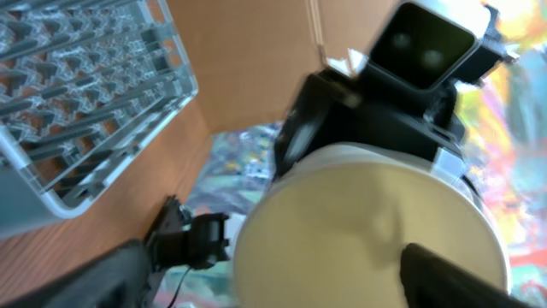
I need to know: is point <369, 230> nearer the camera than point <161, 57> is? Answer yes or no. yes
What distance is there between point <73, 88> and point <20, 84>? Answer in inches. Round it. About 3 inches apart.
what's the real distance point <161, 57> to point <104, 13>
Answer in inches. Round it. About 6 inches apart.
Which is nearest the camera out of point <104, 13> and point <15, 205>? The nearer one is point <15, 205>.
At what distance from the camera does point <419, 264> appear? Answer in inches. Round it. Point <419, 264> sits about 3 inches away.
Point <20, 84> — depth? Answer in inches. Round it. Roughly 14 inches from the viewpoint.
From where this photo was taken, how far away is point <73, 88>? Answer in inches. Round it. Its depth is about 17 inches.
